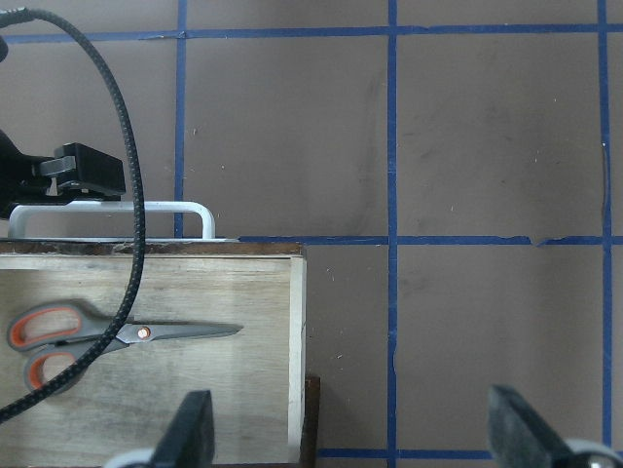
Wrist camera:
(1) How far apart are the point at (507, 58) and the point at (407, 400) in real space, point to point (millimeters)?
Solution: 399 mm
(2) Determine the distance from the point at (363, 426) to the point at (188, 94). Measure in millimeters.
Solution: 425 mm
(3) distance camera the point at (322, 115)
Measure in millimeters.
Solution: 513 mm
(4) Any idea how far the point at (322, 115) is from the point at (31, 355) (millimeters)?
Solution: 371 mm
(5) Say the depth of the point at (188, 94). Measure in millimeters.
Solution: 519 mm
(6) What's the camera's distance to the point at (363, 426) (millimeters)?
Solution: 504 mm
